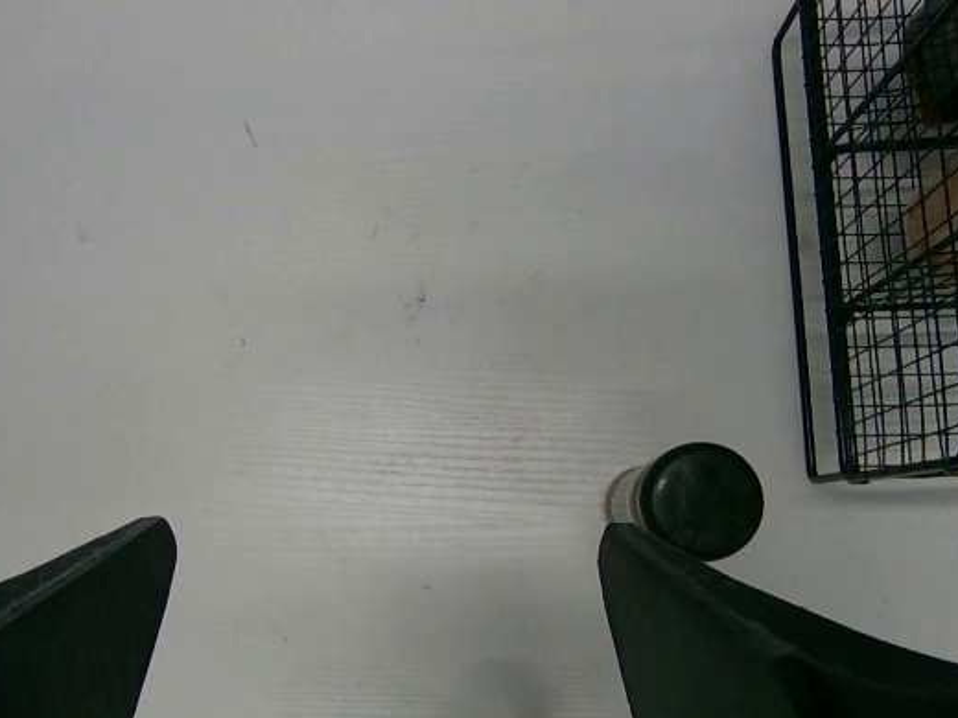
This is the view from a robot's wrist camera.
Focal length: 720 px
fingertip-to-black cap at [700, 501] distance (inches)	5.4
